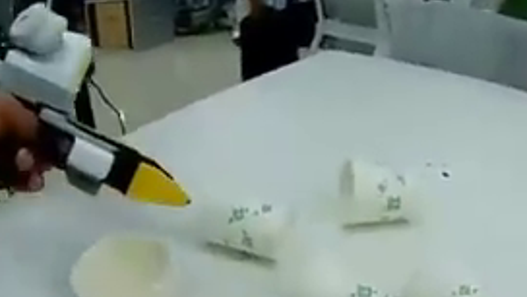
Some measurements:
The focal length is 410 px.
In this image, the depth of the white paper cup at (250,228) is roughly 15.1 in.
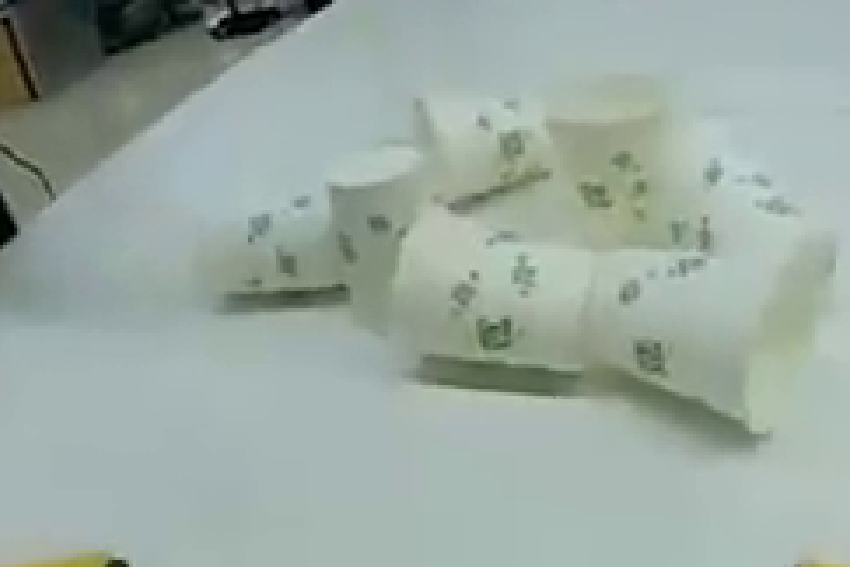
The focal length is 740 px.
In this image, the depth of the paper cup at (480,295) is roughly 12.2 in.
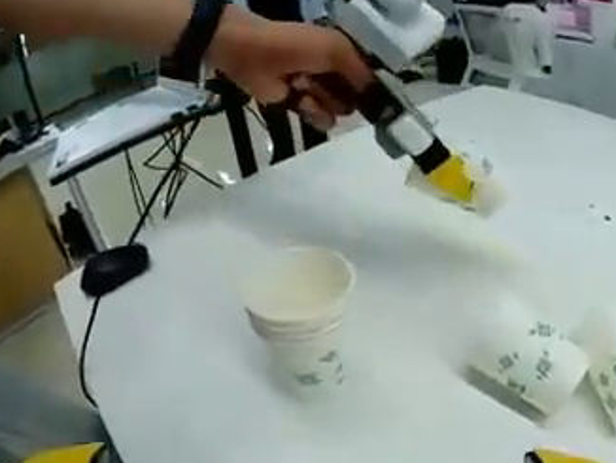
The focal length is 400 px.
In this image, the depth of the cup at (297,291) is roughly 10.0 in.
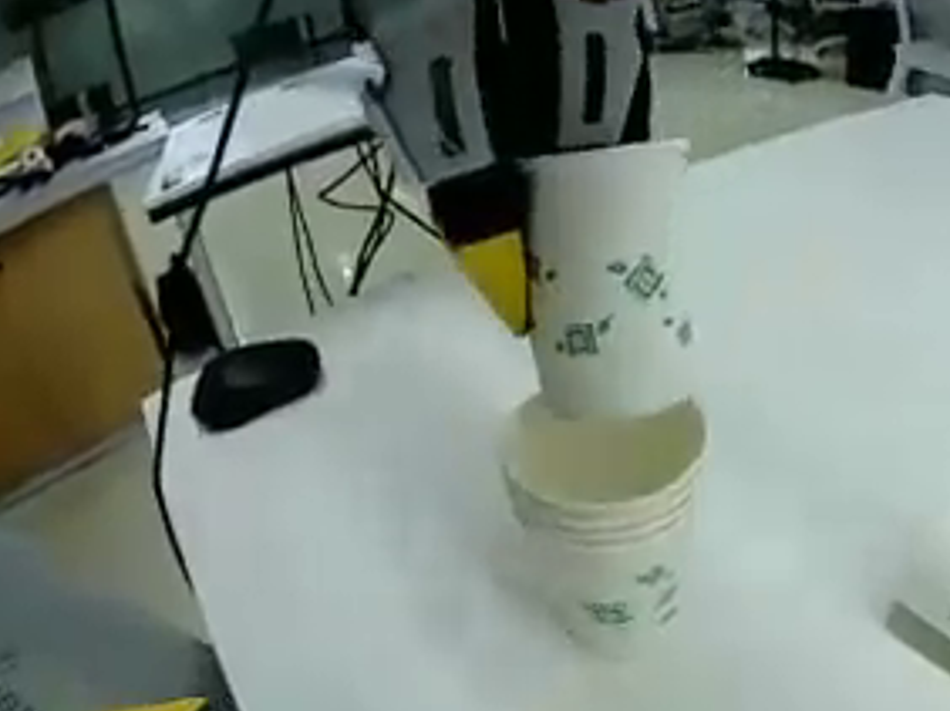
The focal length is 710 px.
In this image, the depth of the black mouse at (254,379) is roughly 17.6 in.
